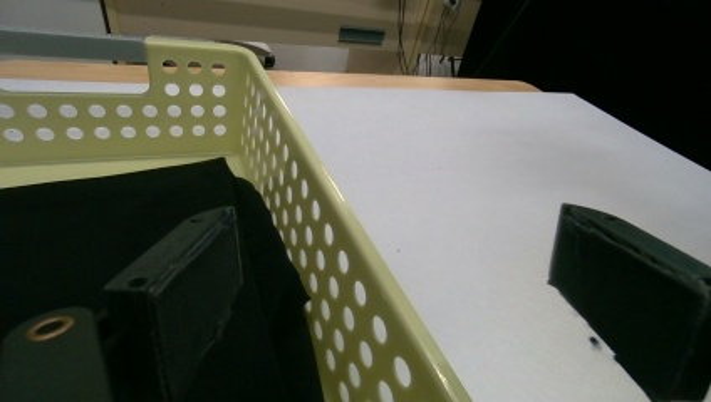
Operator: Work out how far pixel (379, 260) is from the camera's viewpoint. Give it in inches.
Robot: 4.9 in.
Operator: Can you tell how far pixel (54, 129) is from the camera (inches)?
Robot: 9.0 in.
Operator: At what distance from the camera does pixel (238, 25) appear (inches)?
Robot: 51.0 in.
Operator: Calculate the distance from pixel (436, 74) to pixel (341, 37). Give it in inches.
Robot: 26.3 in.
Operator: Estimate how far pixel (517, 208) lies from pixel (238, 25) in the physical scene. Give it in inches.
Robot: 50.8 in.
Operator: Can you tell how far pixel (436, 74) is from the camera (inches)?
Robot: 76.1 in.
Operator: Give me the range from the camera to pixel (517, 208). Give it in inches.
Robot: 12.6 in.
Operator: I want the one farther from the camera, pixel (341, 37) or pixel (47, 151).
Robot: Pixel (341, 37).
